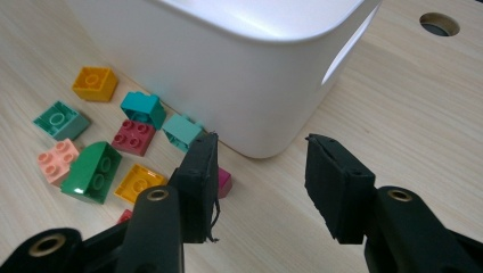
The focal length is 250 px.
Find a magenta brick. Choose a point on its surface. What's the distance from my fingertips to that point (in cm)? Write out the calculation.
Where the fingertips would meet: pixel (260, 150), depth ~ 11.2 cm
Magenta brick: pixel (131, 141), depth ~ 23.4 cm
Ahead = object depth - fingertip depth = 23.4 - 11.2 = 12.2 cm
Right of the fingertips ~ -11.3 cm
Down from the fingertips ~ -0.1 cm
Total distance = sqrt(ahead**2 + right**2 + down**2) = sqrt(12.2**2 + (-11.3)**2 + (-0.1)**2) = 16.6 cm
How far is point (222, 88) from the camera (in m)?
0.15
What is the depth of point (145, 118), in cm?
24.3
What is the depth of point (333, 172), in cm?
7.3
